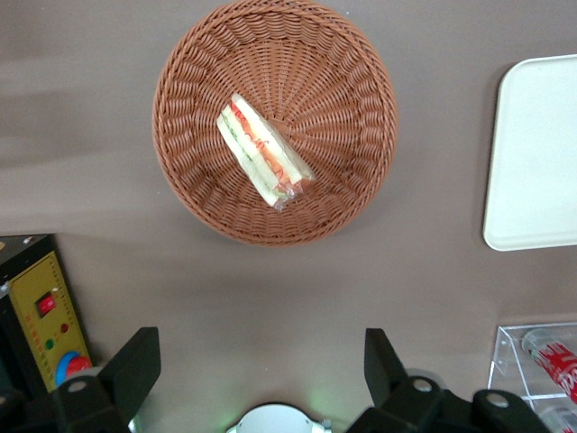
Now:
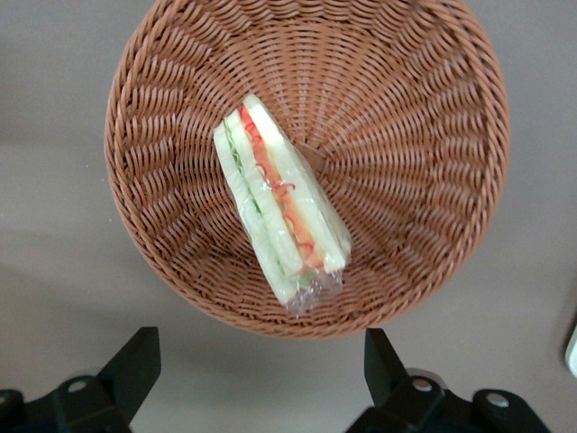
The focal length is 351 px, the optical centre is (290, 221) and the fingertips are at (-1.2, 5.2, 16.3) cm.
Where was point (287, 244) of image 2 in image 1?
[268, 173]
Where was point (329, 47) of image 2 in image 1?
[278, 55]
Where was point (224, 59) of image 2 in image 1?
[215, 75]
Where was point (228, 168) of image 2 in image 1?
[229, 140]
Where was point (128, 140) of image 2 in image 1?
[166, 134]
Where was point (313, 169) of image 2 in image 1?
[281, 133]
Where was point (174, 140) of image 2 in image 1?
[192, 131]
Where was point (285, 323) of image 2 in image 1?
[282, 237]
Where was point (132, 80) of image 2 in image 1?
[164, 98]
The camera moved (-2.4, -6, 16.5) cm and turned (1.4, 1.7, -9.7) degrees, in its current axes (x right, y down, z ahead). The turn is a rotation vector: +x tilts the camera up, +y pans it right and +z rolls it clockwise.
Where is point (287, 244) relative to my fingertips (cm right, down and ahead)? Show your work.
Match in image 1: (268, 173)
Lens distortion: small
Corrected for the turn = (268, 173) rotated by (-1.4, -1.7, 9.7) degrees = (265, 178)
Shift in y = 178 - 244 = -66 px
Pixels from centre = 178 - 221 = -43 px
Depth = (focal length × move down - pixels from centre × move ahead) / shift = (351 × (-6) - (-43) × 16.5) / (-66) = (-2106 - (-709.5)) / (-66) = -1396.5 / (-66) = 21.2 cm
Right of the camera = (x - centre x) × depth / focal length = (287 - 290) × 21.2 / 351 = -0.2 cm
Down from the camera = (y - centre y) × depth / focal length = (244 - 221) × 21.2 / 351 = 1.4 cm
From the fingertips = (right, down, depth) - fingertips = (-0.2, 1.4, 21.2) - (-1.2, 5.2, 16.3) = (1.0, -3.8, 4.9) cm
If I closed now, would that point be between the fingertips? no
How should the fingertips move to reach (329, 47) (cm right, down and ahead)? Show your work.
Match in image 1: (278, 55)
Lens distortion: small
Corrected for the turn = (278, 55) rotated by (-1.4, -1.7, 9.7) degrees = (295, 65)
Shift in x = 295 - 329 = -34 px
Pixels from centre = 295 - 290 = 5 px
Depth = (focal length × move right - pixels from centre × move ahead) / shift = (351 × (-2.4) - 5 × 16.5) / (-34) = (-842.4 - 82.5) / (-34) = -924.9 / (-34) = 27.2 cm
Right of the camera = (x - centre x) × depth / focal length = (329 - 290) × 27.2 / 351 = 3.0 cm
Down from the camera = (y - centre y) × depth / focal length = (47 - 221) × 27.2 / 351 = -13.5 cm
From the fingertips = (right, down, depth) - fingertips = (3.0, -13.5, 27.2) - (-1.2, 5.2, 16.3) = (4.2, -18.7, 10.9) cm
If I closed now, would that point be between the fingertips? no
